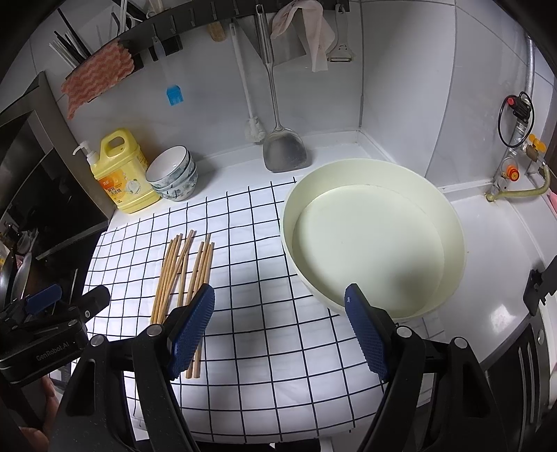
The surface at [341, 382] appears at a camera distance of 8.8 in.
Taking depth into account, the surface at [302, 250] and the surface at [247, 276] are 3.8 in apart.
The real-world distance between the surface at [130, 310] and the surface at [307, 91] is approximately 23.4 in.
From the viewpoint of this photo, the surface at [307, 91] is 16.0 in away.
The straight-line distance between the surface at [181, 383] and the surface at [341, 382] is 9.0 in.
In this image, the depth of the surface at [247, 276] is roughly 13.3 in.
